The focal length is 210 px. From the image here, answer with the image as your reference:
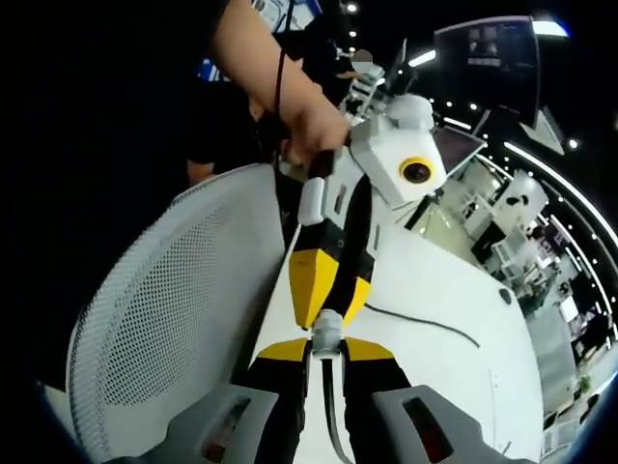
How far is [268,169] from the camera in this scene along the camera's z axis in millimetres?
275

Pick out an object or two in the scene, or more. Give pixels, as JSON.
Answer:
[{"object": "limp cable", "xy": [325, 396]}]

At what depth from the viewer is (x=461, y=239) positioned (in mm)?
3002

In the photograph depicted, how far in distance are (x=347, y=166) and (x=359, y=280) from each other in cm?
8.6

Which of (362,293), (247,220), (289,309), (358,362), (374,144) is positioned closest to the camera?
(358,362)

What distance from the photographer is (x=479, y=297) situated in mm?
527

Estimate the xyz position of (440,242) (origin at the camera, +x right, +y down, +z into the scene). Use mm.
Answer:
(1767, 30, 2563)

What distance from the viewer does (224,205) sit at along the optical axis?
0.221 m

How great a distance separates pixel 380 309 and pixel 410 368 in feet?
0.422

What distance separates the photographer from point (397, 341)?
12.32 inches

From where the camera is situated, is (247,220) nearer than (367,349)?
No

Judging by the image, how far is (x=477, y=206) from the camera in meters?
3.166

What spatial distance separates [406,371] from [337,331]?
0.880 feet

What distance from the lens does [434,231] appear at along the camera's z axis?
2.713 metres

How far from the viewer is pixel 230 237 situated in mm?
238

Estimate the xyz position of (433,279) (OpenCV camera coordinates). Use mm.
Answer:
(313, 108, 485)

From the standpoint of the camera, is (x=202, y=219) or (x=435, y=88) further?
(x=435, y=88)

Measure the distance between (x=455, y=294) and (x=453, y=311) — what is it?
0.079 meters
